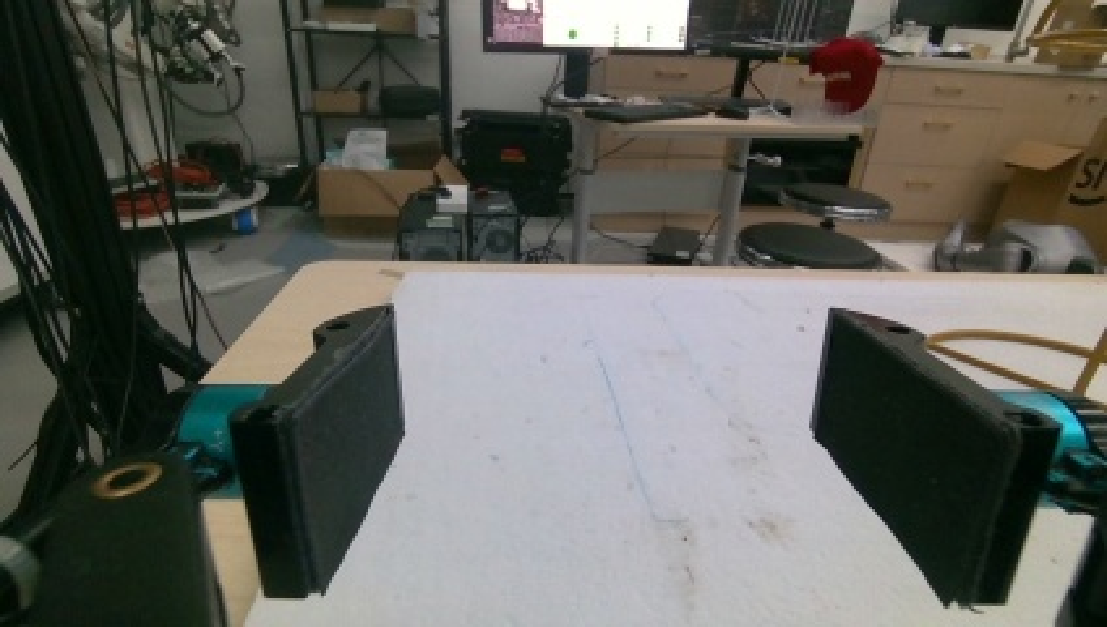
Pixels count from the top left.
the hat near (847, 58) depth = 155 cm
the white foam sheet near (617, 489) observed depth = 23 cm
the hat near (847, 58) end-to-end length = 20 cm
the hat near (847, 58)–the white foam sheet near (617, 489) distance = 172 cm
